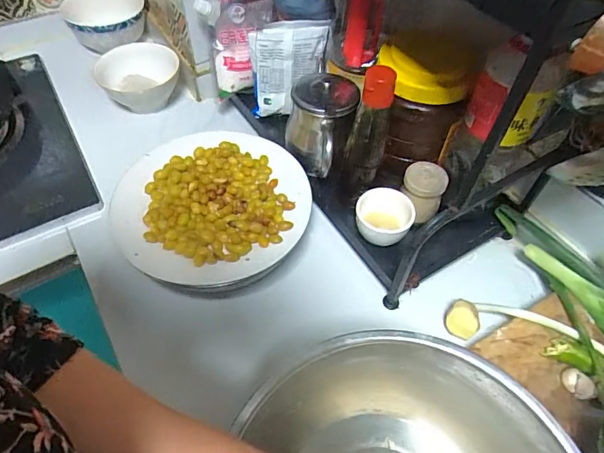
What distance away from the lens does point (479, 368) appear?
0.366m

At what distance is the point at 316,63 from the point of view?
0.643 m

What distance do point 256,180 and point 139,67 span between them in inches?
15.43

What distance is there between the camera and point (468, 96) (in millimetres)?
477

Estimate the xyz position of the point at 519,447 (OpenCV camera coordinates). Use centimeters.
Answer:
(18.4, 18.7, 36.1)

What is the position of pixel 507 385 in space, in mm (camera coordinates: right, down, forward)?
(171, 132, 355)

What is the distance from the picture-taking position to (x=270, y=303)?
0.549m

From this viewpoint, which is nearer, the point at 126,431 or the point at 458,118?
the point at 126,431

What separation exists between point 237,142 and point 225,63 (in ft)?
0.584

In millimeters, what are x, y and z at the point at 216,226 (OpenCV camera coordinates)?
(-103, 0, 514)

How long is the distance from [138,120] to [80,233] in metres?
0.366

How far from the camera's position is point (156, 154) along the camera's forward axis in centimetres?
57.3

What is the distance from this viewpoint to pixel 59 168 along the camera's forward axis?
30.73 inches

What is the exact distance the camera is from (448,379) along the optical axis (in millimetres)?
387

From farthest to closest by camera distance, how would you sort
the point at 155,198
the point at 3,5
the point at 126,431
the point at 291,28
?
1. the point at 3,5
2. the point at 291,28
3. the point at 155,198
4. the point at 126,431

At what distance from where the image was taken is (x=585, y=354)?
1.496ft

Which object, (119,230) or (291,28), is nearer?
(119,230)

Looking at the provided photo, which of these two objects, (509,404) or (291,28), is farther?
(291,28)

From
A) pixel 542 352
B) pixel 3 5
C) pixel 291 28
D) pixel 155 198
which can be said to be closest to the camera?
pixel 542 352

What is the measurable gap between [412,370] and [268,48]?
1.549ft

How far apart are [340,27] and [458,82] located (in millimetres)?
207

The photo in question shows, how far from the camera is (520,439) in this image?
14.12 inches

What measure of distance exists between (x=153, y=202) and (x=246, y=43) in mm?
319
